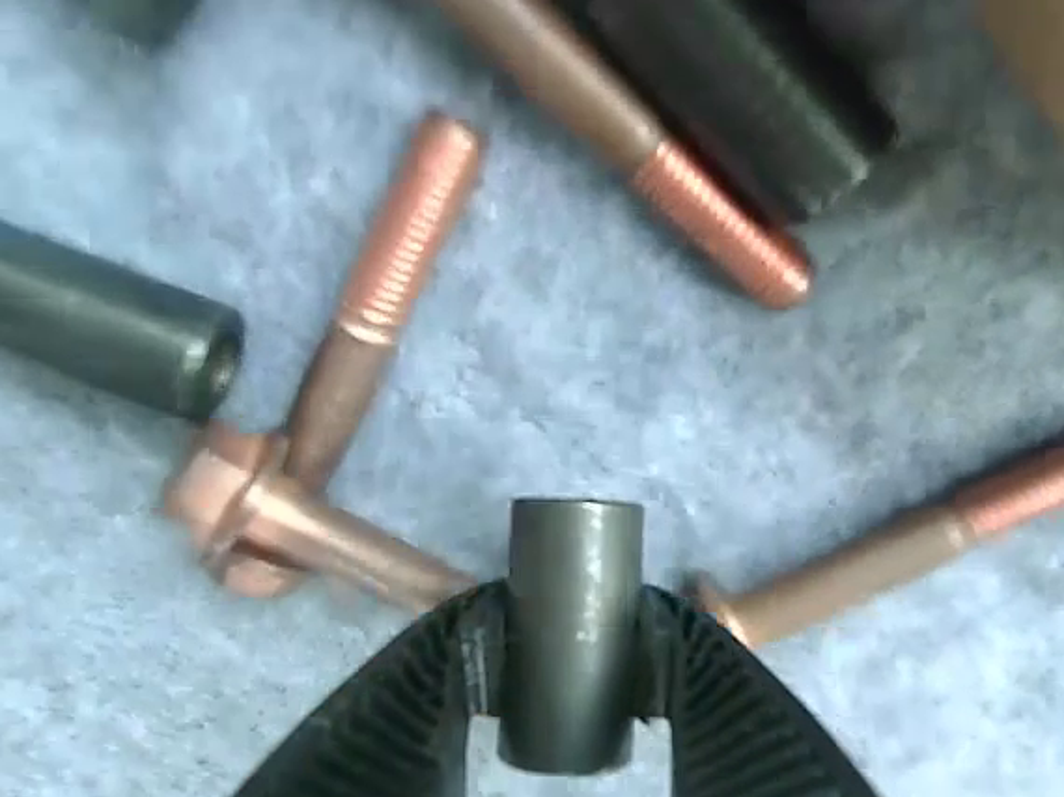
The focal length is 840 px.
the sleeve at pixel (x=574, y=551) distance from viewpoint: 10.9 cm
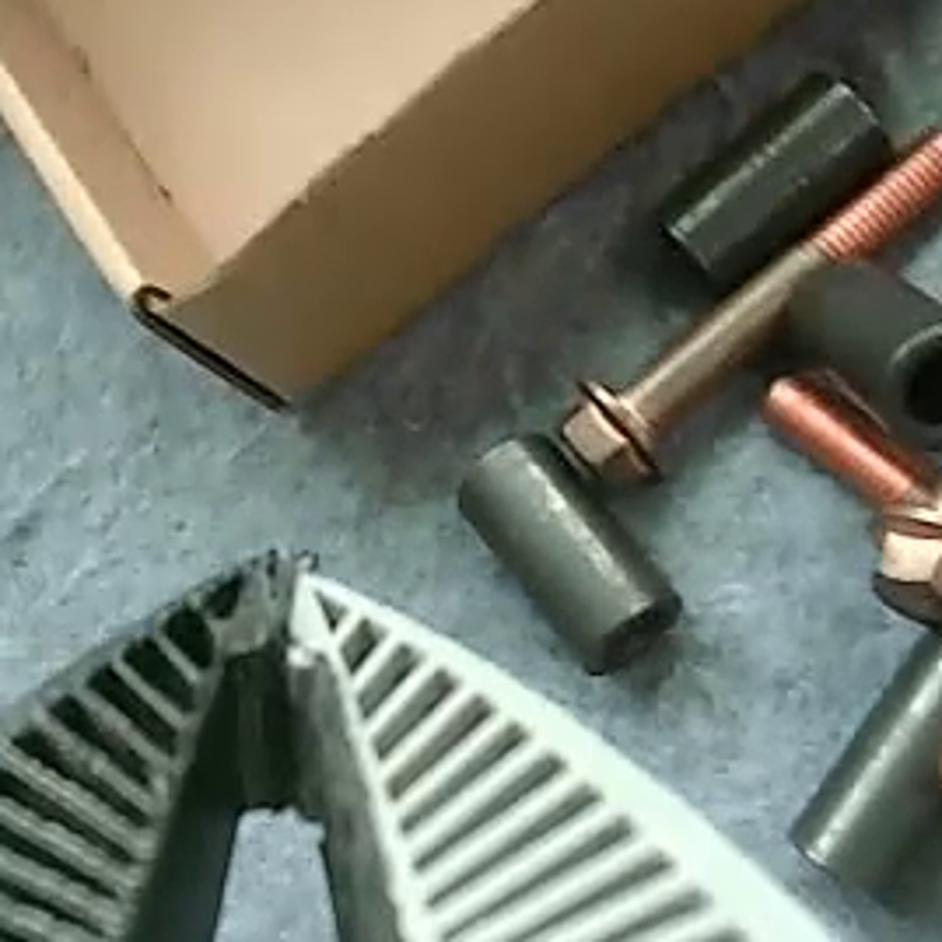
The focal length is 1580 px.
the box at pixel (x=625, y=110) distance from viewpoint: 25.5 cm
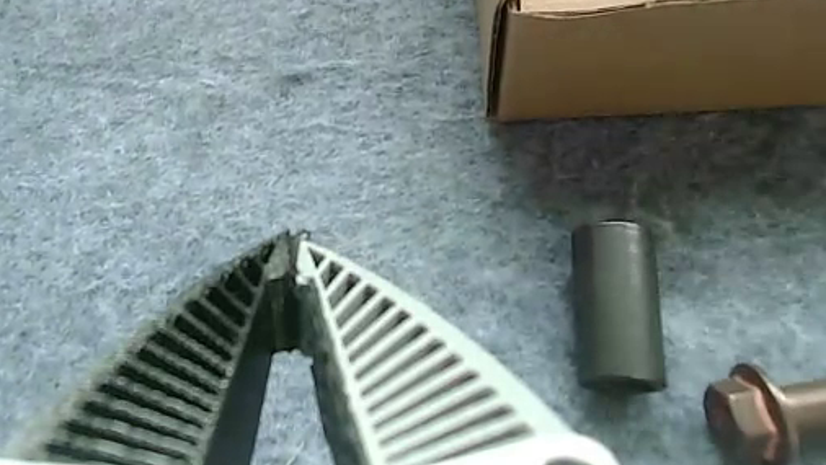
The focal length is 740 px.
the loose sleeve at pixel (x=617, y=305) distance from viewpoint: 15.6 cm
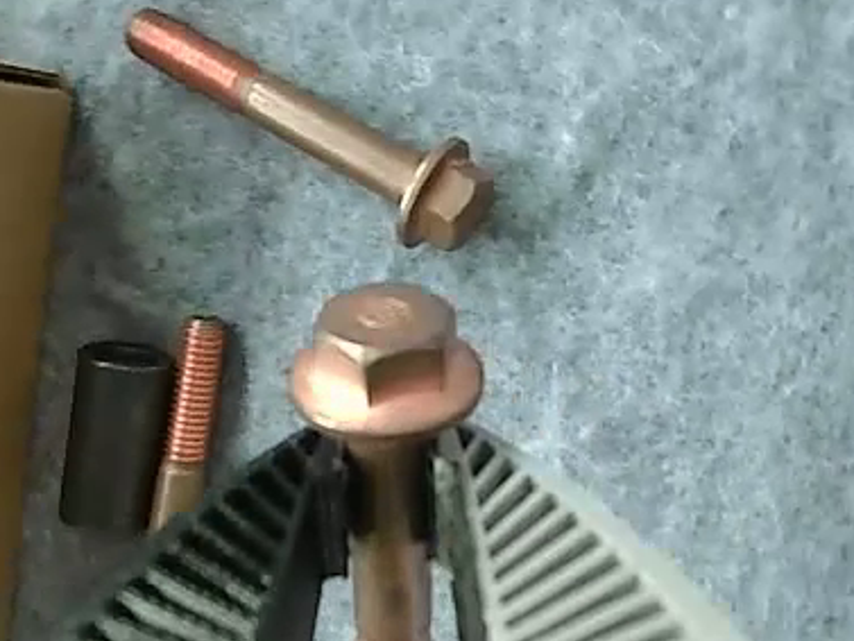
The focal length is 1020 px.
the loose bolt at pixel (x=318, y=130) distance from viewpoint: 18.0 cm
